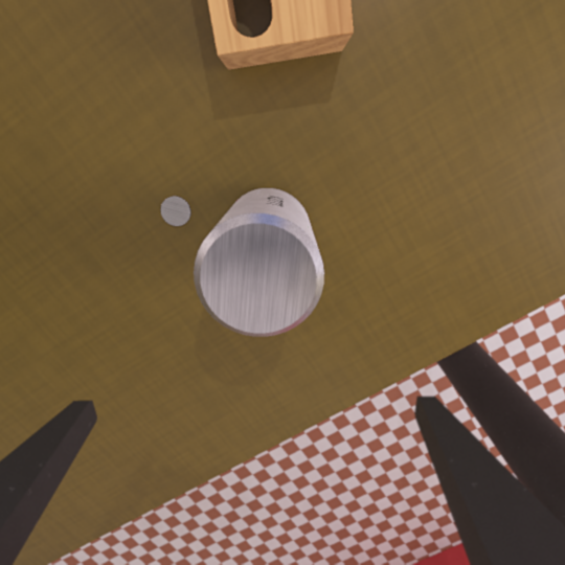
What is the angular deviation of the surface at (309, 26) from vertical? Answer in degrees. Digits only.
90
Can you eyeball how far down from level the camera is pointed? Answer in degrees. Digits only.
71
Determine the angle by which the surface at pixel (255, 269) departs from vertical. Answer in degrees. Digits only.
90
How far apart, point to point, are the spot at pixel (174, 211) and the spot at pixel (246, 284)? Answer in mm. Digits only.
138
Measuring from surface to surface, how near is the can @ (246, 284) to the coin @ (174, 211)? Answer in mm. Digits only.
28
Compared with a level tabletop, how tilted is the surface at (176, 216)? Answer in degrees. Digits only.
0
